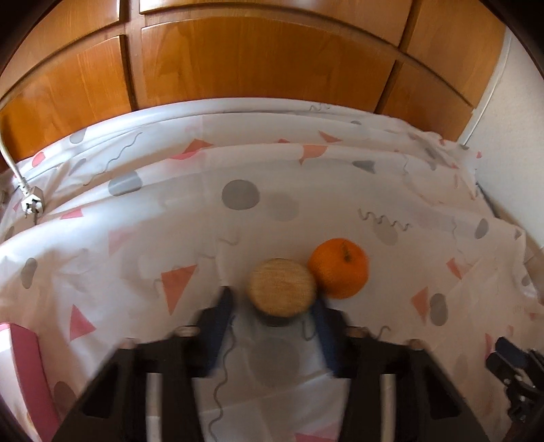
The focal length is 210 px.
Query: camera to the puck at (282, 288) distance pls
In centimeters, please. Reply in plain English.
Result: 10.8 cm or so.
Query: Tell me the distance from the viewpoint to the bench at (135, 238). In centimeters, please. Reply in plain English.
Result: 13.1 cm or so.
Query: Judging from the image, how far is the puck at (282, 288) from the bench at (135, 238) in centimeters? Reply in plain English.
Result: Around 11.1 cm.
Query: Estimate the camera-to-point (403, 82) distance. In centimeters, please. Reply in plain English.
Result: It's 23.6 cm away.
